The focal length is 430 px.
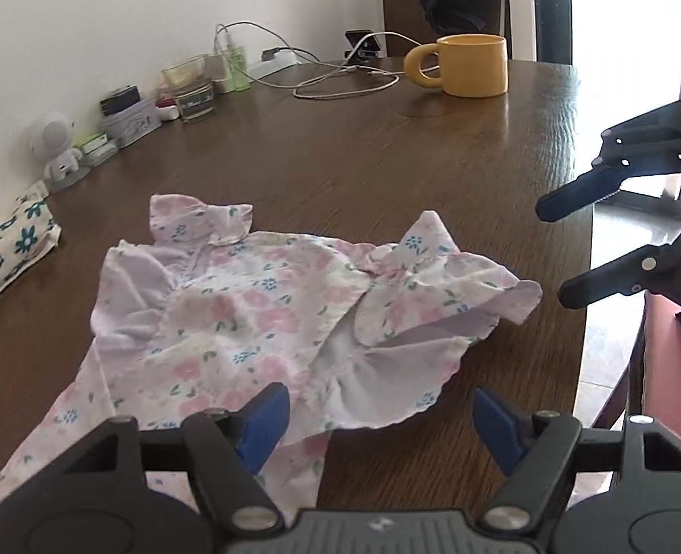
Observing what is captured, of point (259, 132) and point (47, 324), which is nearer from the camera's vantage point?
point (47, 324)

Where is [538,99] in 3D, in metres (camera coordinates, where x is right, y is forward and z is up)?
(0.256, 0.489, 0.239)

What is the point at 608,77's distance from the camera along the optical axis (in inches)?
47.13

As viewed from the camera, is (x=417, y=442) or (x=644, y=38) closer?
(x=417, y=442)

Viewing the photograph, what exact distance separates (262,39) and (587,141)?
2.799 ft

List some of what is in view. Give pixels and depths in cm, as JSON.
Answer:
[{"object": "brown table", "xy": [440, 173], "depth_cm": 35.9}, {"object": "pink floral dress", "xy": [244, 311], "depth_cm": 25.5}, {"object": "yellow mug", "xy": [469, 63], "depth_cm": 49.2}]

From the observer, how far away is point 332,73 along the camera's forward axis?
74.7 cm

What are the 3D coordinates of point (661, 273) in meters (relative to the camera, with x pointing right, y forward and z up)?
(0.132, 0.141, 0.003)

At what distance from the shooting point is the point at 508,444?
0.098 metres

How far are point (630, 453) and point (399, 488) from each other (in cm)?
11.6

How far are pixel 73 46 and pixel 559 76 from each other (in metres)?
0.846

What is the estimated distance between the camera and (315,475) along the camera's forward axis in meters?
0.174

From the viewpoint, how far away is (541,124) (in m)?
0.419

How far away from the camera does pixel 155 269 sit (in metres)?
0.276

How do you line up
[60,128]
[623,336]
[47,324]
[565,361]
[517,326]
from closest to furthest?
[565,361] < [517,326] < [47,324] < [60,128] < [623,336]

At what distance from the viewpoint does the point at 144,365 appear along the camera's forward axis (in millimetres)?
235

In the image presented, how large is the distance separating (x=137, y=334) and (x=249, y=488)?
0.219 metres

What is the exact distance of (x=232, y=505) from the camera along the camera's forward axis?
0.202 ft
